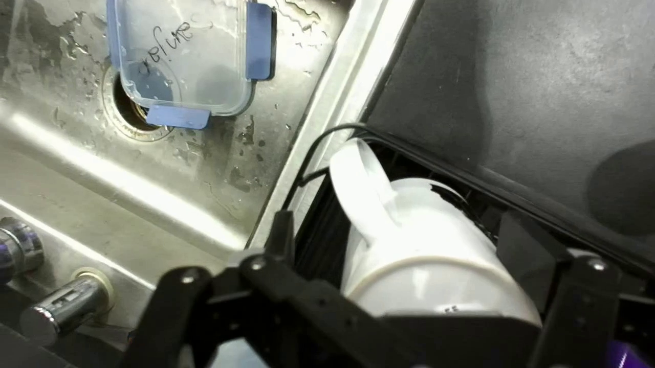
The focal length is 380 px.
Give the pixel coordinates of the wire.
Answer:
(313, 176)

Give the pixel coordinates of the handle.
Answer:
(353, 194)

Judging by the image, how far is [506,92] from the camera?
0.27 metres

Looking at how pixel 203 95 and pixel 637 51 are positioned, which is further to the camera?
pixel 203 95

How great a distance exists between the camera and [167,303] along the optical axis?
9.4 centimetres

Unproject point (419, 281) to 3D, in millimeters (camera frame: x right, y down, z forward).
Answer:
(34, 37, 141)

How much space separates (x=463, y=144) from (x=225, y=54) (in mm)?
290

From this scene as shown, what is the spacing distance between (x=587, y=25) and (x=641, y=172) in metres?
0.11

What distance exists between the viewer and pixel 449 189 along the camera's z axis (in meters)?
0.26

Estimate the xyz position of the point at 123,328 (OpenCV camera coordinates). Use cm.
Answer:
(-22.1, 15.5, 40.5)

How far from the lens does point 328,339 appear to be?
0.262 ft

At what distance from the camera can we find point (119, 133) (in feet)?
1.66

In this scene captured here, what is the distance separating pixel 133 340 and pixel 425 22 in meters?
0.27

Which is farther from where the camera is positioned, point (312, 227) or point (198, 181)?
point (198, 181)

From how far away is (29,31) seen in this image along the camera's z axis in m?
0.49

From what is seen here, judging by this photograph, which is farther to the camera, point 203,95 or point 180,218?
point 180,218

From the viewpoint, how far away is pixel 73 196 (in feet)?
1.51

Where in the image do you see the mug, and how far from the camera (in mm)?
(430, 245), 149 mm

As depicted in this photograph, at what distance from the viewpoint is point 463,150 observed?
0.29m

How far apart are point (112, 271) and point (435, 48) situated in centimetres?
37.7
